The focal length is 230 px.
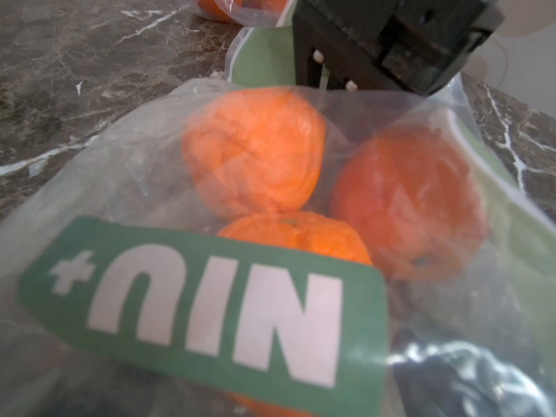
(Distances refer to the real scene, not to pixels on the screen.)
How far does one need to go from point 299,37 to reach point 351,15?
1.09 inches

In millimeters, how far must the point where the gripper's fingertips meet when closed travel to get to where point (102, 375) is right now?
59

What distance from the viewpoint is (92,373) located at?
0.252 feet

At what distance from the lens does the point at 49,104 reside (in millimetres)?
163

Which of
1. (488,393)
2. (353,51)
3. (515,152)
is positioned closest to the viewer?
(488,393)

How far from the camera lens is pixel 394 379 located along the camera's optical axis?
0.219ft

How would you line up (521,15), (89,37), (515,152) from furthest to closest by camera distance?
1. (521,15)
2. (515,152)
3. (89,37)

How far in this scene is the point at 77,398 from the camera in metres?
0.076

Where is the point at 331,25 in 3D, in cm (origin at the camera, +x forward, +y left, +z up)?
(9.5, -2.2, 7.0)

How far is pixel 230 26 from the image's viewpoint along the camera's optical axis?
28.1cm

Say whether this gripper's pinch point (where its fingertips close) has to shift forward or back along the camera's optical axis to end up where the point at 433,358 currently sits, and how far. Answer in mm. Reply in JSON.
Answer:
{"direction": "back", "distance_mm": 26}

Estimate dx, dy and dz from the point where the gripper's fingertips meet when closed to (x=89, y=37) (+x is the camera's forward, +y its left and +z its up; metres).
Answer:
(0.119, 0.175, 0.199)

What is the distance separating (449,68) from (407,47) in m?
0.015

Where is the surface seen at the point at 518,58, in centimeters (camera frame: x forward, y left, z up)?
(35.7, -36.5, 21.4)

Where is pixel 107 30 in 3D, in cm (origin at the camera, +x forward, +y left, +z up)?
(22.8, 16.9, 16.5)

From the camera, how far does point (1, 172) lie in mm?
130

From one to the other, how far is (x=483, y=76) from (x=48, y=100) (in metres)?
0.566

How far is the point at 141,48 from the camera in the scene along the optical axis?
0.221 m

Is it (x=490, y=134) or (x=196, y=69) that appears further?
(x=490, y=134)

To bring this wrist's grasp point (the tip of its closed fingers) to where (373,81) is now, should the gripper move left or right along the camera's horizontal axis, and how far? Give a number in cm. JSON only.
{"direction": "right", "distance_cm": 3.9}

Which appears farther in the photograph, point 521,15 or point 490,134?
point 521,15

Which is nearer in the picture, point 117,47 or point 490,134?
point 117,47

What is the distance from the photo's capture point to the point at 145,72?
203mm

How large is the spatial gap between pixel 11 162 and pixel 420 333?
218mm

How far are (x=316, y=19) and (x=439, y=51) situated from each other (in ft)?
0.172

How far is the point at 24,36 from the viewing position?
0.198 metres

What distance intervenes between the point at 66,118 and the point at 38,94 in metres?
0.034
